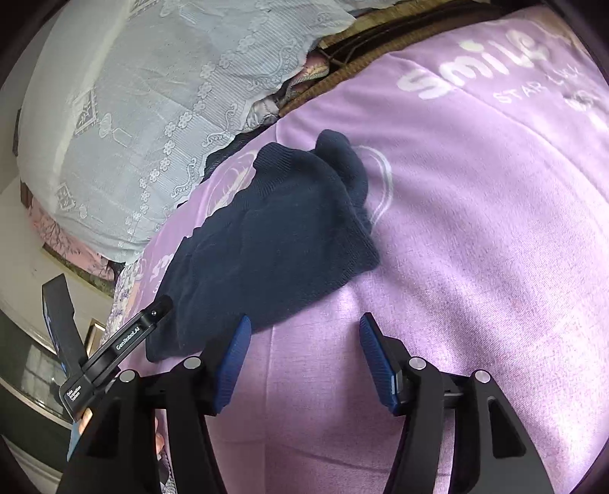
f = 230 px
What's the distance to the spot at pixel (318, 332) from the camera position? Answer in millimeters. About 132 millimeters.
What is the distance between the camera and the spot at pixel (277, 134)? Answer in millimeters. That's 343 millimeters.
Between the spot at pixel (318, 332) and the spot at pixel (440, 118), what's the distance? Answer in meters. About 0.191 meters apart.
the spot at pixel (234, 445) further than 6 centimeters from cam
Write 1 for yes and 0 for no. 1
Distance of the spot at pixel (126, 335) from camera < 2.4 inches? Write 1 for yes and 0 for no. 0
